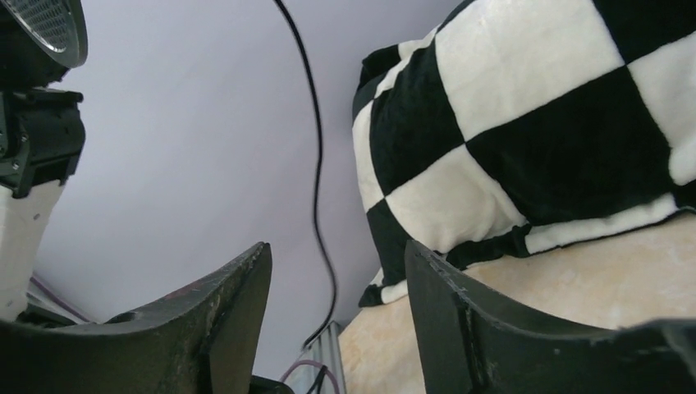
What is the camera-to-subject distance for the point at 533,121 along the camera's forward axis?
33.8 cm

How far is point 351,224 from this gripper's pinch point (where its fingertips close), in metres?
0.552

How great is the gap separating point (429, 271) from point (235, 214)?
0.607m

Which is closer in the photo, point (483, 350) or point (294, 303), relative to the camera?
point (483, 350)

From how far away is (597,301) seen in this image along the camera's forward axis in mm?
315

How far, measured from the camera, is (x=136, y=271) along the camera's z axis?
26.12 inches

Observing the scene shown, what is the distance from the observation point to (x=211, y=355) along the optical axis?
7.9cm

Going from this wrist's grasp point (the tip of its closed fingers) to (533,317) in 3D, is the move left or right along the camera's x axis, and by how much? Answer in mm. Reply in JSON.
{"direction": "right", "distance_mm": 43}

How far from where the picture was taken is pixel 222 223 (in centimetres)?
66.8

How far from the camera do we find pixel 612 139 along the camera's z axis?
304 millimetres

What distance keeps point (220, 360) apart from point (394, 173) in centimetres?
40.5

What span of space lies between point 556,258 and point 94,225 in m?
0.731

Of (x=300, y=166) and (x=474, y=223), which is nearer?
(x=474, y=223)

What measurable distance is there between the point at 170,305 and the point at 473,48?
383 mm

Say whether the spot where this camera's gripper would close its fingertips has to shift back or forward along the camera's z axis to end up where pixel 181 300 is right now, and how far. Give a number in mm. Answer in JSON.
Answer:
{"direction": "back", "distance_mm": 66}

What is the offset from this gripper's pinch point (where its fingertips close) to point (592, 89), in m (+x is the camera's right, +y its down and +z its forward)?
(0.212, -0.115, 0.150)

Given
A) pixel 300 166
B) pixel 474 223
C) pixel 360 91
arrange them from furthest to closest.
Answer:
pixel 300 166
pixel 360 91
pixel 474 223

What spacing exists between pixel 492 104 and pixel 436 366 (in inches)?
12.58

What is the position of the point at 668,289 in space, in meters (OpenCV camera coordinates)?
(0.252, 0.071, 0.276)

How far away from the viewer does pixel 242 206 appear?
66.6 centimetres

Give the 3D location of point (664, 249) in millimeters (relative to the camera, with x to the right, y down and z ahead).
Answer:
(270, 42, 299)

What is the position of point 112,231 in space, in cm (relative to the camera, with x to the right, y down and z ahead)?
(-43.0, 5.8, 64.3)

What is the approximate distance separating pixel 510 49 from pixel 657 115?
13.4 cm

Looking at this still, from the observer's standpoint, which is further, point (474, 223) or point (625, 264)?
point (474, 223)

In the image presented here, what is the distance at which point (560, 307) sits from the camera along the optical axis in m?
0.341

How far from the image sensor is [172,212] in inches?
25.63

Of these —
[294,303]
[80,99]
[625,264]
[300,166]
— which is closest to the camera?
[625,264]
